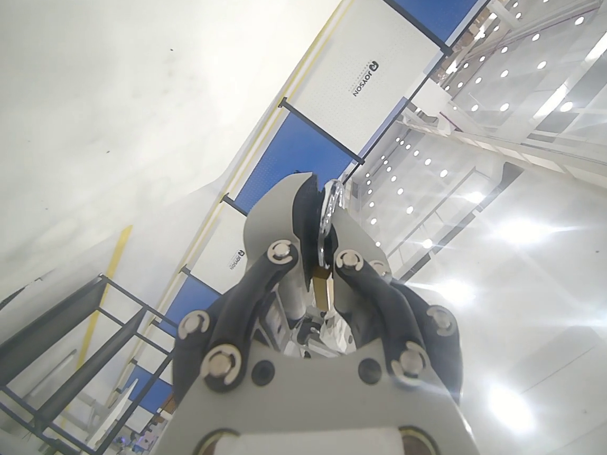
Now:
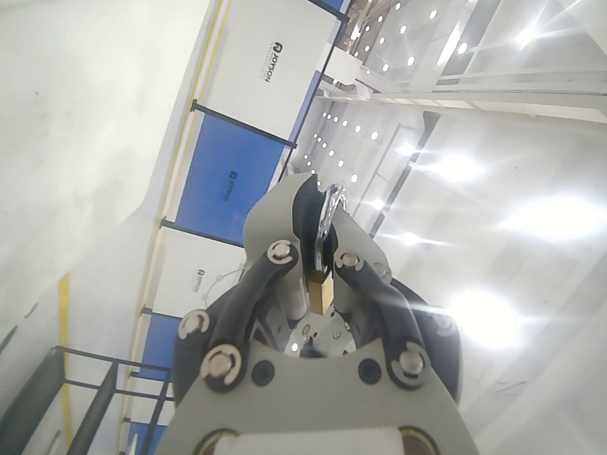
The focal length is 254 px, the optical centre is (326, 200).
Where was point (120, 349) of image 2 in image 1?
[152, 296]
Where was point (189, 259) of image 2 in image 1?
[235, 238]
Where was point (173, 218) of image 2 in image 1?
[233, 197]
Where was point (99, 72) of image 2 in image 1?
[227, 47]
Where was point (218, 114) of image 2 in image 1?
[301, 115]
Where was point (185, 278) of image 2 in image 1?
[225, 254]
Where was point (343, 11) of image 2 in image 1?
[448, 44]
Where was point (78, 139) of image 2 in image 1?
[191, 104]
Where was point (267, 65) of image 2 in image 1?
[359, 80]
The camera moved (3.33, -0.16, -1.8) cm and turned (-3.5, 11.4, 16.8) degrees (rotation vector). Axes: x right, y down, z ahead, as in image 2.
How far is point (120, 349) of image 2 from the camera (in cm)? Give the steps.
Match in image 1: (152, 296)
Lens distortion: too large to triangulate
Depth by eye ≈ 300.2 cm
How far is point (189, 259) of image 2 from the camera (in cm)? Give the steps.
Match in image 1: (235, 238)
Lens distortion: small
With the camera's turn undone = (235, 238) rotated by (3.5, -11.4, -16.8) degrees = (189, 260)
Parallax in y = 260 - 259 = 1 px, too small to triangulate
Depth by eye ≈ 350.4 cm
